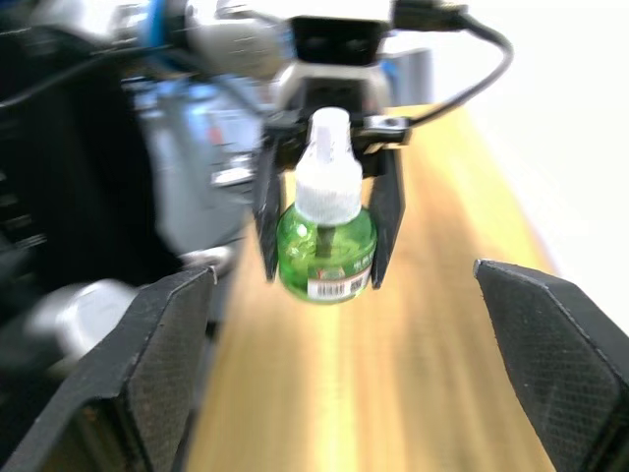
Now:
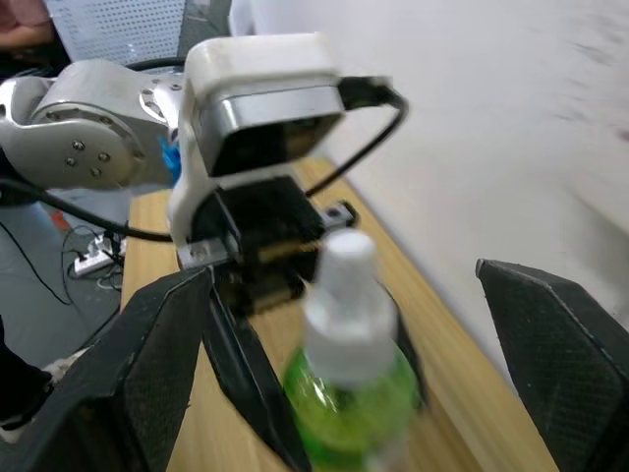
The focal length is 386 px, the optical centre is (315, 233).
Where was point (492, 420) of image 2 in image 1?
hidden
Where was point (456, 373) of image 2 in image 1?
hidden
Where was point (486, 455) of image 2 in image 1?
hidden
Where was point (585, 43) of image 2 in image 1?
out of view
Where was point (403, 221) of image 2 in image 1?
[528, 183]
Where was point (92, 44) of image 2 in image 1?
out of view
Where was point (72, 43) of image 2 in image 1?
out of view
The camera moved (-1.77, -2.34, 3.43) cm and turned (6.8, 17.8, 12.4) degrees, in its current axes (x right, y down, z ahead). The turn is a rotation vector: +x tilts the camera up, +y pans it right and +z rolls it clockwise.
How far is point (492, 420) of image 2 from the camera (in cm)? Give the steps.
Match in image 1: hidden, so can't triangulate
Estimated depth: about 27.4 cm
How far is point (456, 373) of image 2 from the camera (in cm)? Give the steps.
Match in image 1: hidden, so can't triangulate
Estimated depth: about 30.6 cm
